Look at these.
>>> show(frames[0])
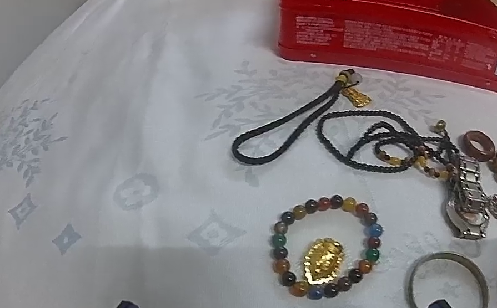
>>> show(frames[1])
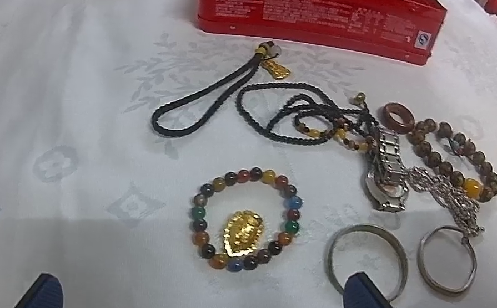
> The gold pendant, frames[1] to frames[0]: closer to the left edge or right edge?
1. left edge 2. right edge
2.
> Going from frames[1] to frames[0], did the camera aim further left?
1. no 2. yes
2.
